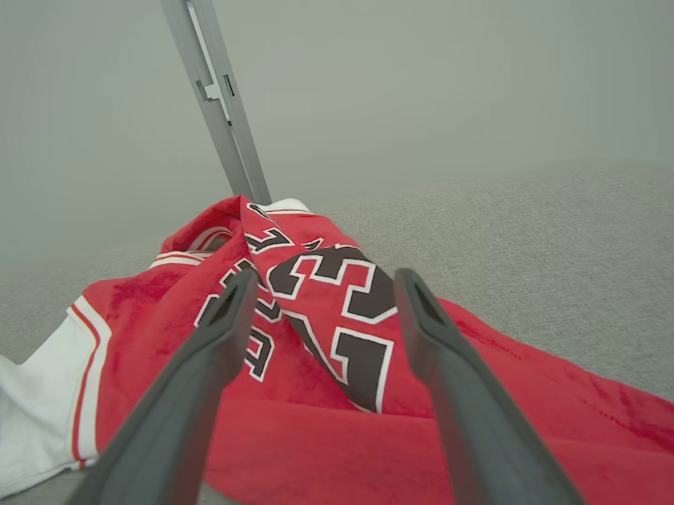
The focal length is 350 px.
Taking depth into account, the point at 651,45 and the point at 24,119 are 1149mm apart.
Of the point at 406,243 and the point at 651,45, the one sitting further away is the point at 651,45.
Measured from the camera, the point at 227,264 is 249mm away.
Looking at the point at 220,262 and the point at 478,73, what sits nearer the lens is the point at 220,262.
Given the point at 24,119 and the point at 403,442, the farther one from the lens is the point at 24,119.
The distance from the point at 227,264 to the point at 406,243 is 152mm.
